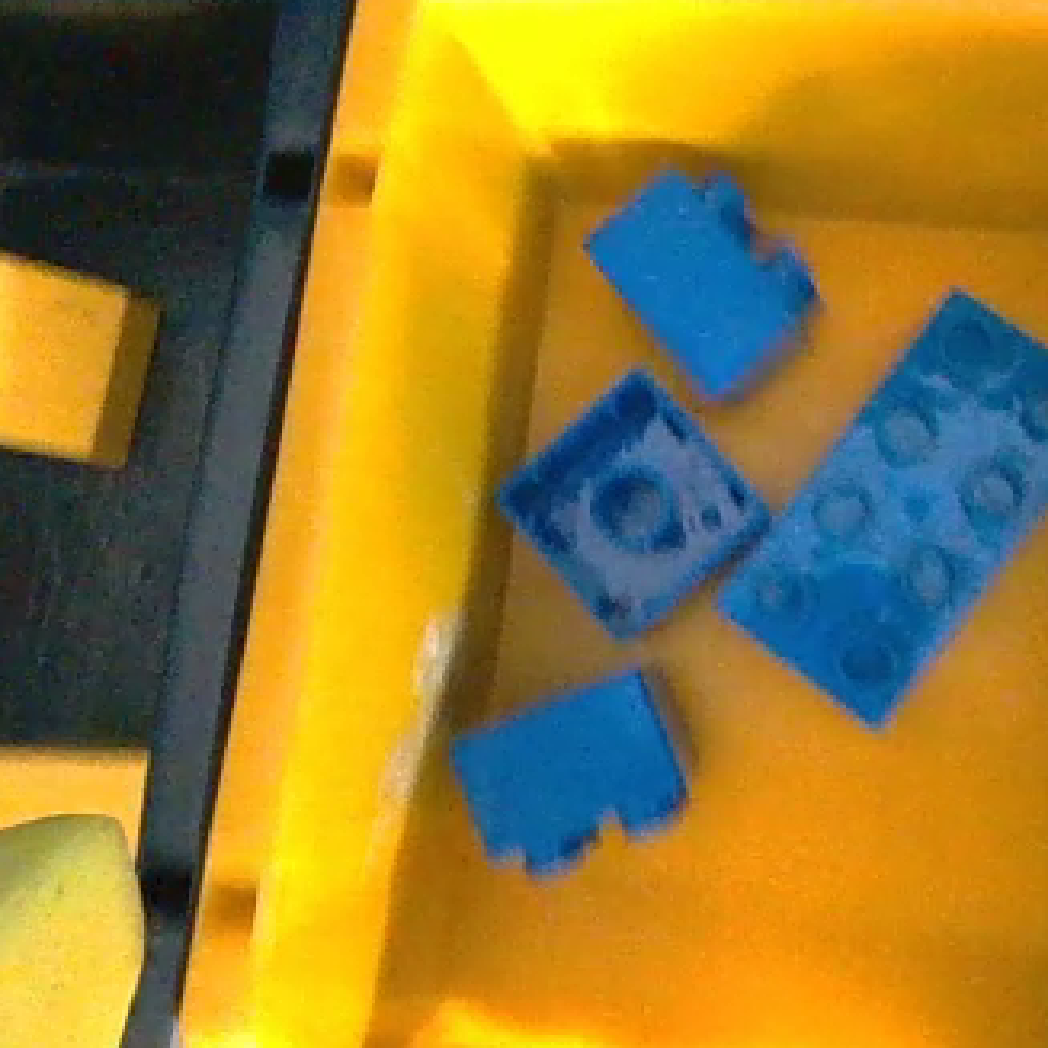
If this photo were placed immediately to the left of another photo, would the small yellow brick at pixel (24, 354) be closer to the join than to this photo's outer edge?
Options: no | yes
no
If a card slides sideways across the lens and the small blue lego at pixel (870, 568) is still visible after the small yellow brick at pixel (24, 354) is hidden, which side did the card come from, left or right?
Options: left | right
left
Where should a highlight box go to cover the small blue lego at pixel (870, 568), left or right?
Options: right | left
right
